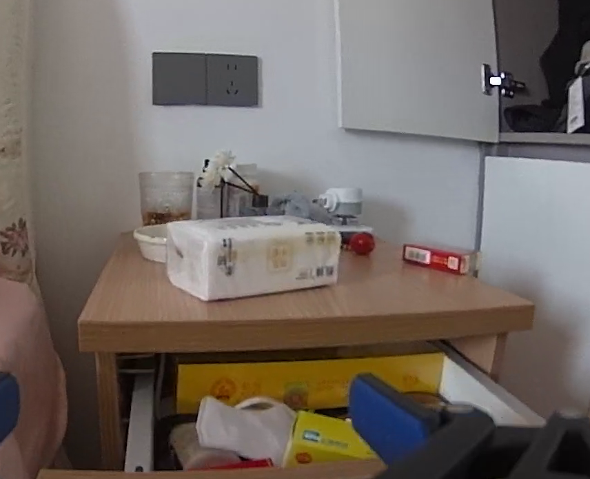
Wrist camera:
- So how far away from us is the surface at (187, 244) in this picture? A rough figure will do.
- Roughly 0.43 meters
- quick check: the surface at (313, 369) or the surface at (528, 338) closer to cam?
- The surface at (313, 369)
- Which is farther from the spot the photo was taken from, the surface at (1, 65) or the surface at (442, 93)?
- The surface at (442, 93)
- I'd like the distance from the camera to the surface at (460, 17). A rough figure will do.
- Roughly 0.90 meters
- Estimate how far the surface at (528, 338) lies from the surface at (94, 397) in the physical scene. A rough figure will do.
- Roughly 0.78 meters
